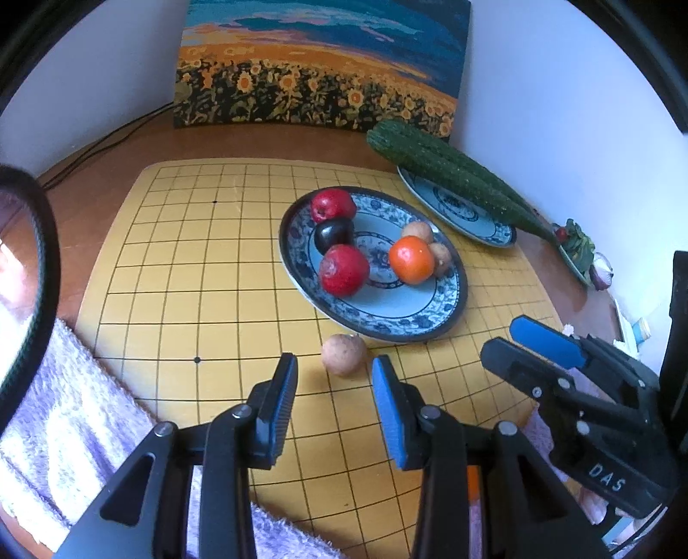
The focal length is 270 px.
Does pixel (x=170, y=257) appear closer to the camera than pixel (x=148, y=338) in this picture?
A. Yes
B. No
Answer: B.
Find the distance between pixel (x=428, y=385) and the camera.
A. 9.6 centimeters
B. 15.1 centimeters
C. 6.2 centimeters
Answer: B.
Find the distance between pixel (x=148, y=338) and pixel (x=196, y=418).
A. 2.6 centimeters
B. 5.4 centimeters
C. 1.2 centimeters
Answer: B.
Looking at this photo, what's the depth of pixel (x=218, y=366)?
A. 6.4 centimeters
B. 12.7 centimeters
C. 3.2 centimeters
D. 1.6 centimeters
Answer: B.
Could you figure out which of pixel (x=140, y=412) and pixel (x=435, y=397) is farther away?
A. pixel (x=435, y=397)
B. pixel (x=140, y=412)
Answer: A.
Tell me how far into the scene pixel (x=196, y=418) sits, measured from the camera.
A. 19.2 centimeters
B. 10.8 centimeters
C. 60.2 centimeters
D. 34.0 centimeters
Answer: B.
